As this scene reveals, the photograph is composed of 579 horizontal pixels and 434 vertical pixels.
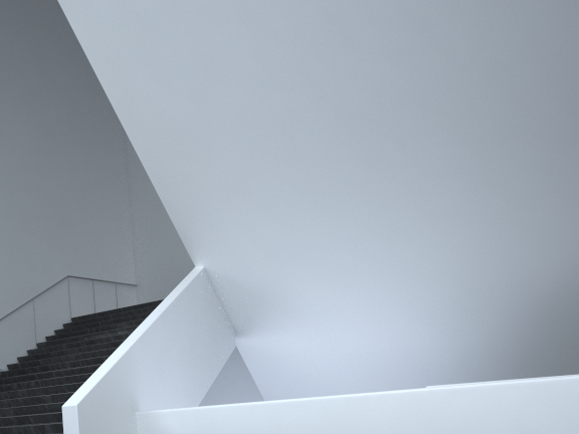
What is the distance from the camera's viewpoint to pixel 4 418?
15.6 metres

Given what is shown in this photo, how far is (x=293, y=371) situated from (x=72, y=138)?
968cm

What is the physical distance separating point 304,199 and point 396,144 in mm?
2339

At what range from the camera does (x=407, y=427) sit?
10.1 m

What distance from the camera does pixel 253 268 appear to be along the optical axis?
53.1ft

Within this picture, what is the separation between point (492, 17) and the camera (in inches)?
383

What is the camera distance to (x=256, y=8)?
11.2 m

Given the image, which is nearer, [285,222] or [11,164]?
[285,222]

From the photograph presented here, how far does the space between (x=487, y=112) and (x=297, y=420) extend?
14.4 ft

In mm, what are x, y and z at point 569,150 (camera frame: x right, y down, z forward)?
(3189, -750, 10591)

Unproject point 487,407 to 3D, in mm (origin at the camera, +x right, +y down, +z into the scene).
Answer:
(2102, 2036, 9586)

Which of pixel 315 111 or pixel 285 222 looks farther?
pixel 285 222

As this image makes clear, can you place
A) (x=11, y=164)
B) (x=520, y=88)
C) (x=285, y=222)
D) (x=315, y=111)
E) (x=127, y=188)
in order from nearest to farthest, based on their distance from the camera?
(x=520, y=88) < (x=315, y=111) < (x=285, y=222) < (x=11, y=164) < (x=127, y=188)

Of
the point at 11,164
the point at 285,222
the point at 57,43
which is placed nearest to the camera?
the point at 285,222

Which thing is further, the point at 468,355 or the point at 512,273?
the point at 468,355

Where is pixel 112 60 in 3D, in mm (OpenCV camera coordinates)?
(-2676, -2351, 13467)

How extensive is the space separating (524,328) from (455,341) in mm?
1459

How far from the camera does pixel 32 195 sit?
2192 cm

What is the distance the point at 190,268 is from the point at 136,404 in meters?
11.6

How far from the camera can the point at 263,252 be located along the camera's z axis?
613 inches

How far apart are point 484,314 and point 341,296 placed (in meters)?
2.63

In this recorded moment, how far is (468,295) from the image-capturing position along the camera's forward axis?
538 inches

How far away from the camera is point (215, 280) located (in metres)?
17.3
